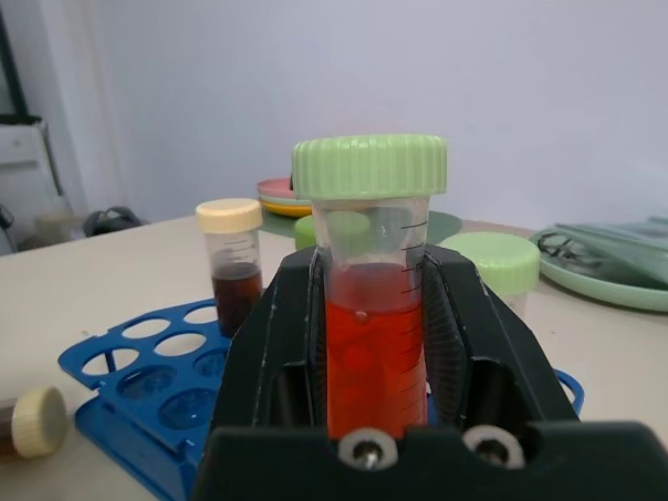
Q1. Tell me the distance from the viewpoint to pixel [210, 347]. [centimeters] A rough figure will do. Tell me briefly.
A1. Roughly 23 cm.

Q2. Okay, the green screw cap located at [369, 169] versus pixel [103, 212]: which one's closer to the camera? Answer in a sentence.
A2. The green screw cap located at [369, 169] is closer to the camera.

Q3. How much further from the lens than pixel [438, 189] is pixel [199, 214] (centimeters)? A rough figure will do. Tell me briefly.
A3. Roughly 14 cm.

